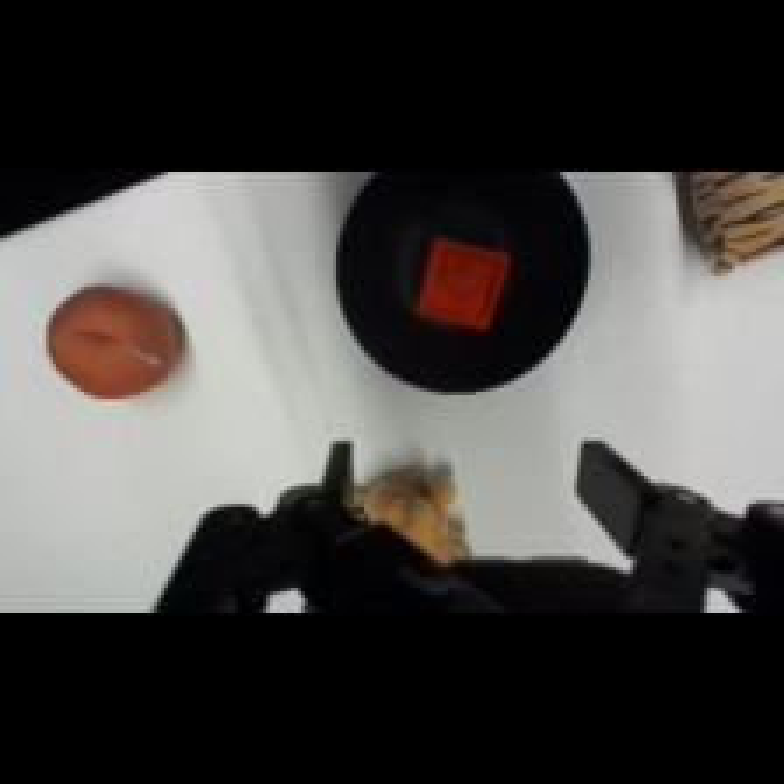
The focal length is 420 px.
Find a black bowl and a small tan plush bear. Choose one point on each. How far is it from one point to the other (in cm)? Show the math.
Black bowl: at (386, 239), depth ≈ 34.2 cm
Small tan plush bear: at (414, 509), depth ≈ 34.9 cm
Offset across the image ≈ 22.1 cm
Depth offset = 34.9 − 34.2 = 0.7 cm
Straight-line distance = √(offset across the image² + depth offset²) = √(22.1² + 0.7²) = 22.1 cm
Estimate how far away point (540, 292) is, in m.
0.331
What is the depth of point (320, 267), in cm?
36.1
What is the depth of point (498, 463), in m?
0.401
